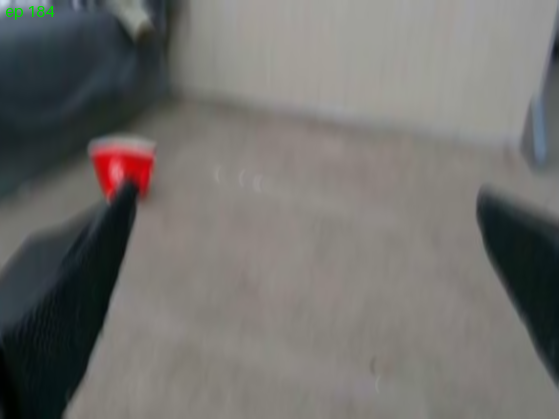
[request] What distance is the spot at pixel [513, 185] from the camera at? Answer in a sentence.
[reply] The distance between the lens and the spot at pixel [513, 185] is 0.992 m.
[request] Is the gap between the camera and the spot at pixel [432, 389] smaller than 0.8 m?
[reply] Yes.
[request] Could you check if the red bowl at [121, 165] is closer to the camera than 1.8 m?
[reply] Yes.
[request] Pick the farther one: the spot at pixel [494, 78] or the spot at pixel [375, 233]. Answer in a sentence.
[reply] Of the pair the spot at pixel [494, 78] and the spot at pixel [375, 233], the one farther out is the spot at pixel [494, 78].
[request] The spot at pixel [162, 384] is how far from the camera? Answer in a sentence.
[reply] The spot at pixel [162, 384] appears at a camera distance of 0.566 m.
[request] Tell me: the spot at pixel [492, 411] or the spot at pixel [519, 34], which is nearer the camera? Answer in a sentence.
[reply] Of the spot at pixel [492, 411] and the spot at pixel [519, 34], the shallower in depth is the spot at pixel [492, 411].
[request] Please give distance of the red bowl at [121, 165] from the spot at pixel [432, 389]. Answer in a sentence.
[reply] From the red bowl at [121, 165] to the spot at pixel [432, 389] it is 0.699 m.
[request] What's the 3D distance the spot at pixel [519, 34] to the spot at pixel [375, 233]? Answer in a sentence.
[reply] The distance of the spot at pixel [519, 34] from the spot at pixel [375, 233] is about 0.645 m.
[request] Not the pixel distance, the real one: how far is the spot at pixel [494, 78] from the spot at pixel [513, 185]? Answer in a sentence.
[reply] Taking depth into account, the spot at pixel [494, 78] and the spot at pixel [513, 185] are 0.276 m apart.
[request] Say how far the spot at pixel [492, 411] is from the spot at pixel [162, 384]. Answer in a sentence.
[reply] Measured point to point, the spot at pixel [492, 411] and the spot at pixel [162, 384] are 0.451 m apart.
